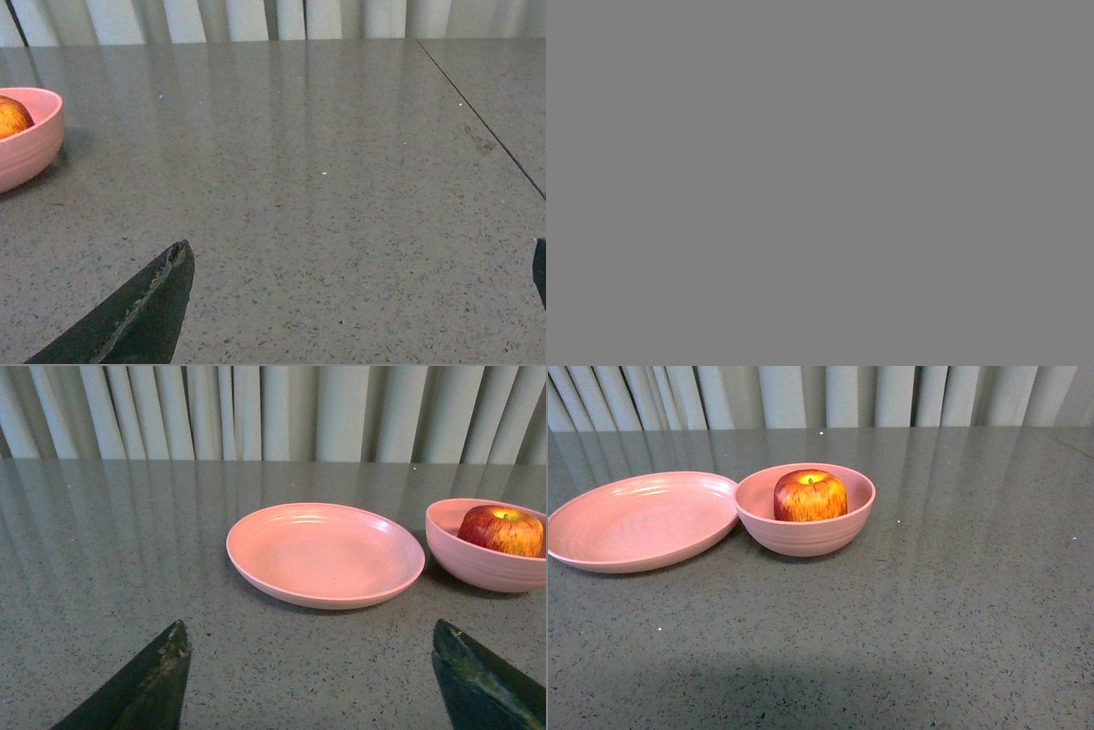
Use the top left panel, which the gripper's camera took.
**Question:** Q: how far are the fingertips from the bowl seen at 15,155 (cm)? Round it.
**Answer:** 31

